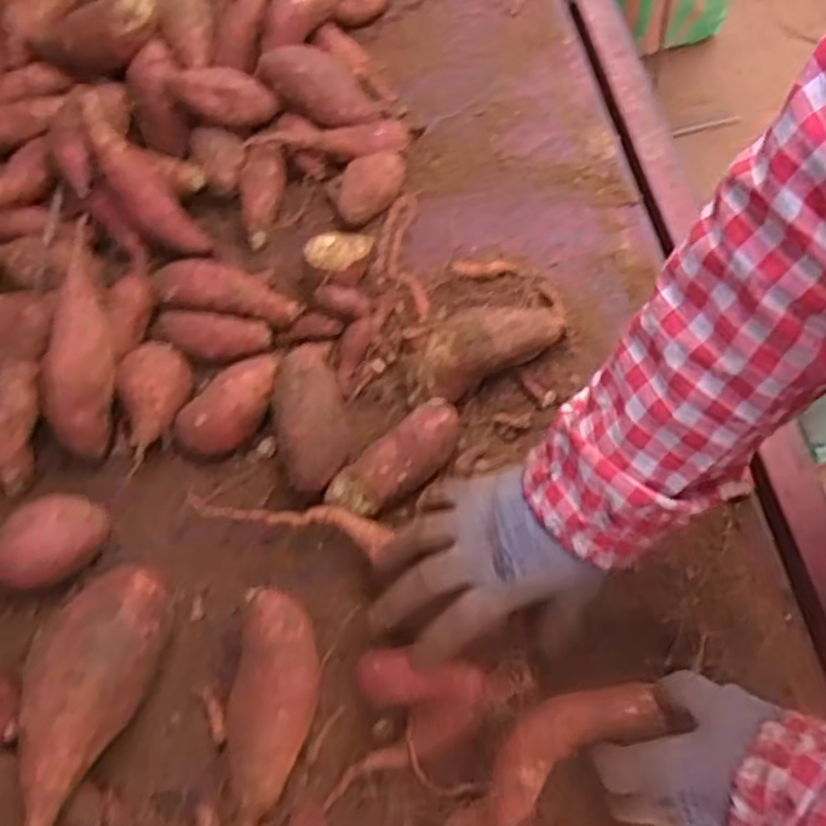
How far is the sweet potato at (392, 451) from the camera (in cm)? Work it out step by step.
Opposite edges: (327, 503), (451, 404)
Actual size ≈ 11.6 cm
Size in the image = √((451 − 327)² + (503 − 404)²) = 159 px
Focal length ≈ 760 px
Depth = focal length × actual size / size in the image = 760 × 11.6 / 159 = 55.4 cm
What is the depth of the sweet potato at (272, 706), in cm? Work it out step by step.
Opposite edges: (288, 595), (250, 823)
Actual size ≈ 15.0 cm
Size in the image = √((288 − 250)² + (823 − 595)²) = 231 px
Depth = focal length × actual size / size in the image = 760 × 15.0 / 231 = 49.4 cm
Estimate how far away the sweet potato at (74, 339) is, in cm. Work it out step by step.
Opposite edges: (83, 218), (68, 452)
Actual size ≈ 17.6 cm
Size in the image = √((83 − 68)² + (452 − 218)²) = 234 px
Depth = focal length × actual size / size in the image = 760 × 17.6 / 234 = 57.2 cm
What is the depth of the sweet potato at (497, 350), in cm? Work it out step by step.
Opposite edges: (416, 387), (558, 309)
Actual size ≈ 12.5 cm
Size in the image = √((558 − 416)² + (387 − 309)²) = 162 px
Depth = focal length × actual size / size in the image = 760 × 12.5 / 162 = 58.6 cm
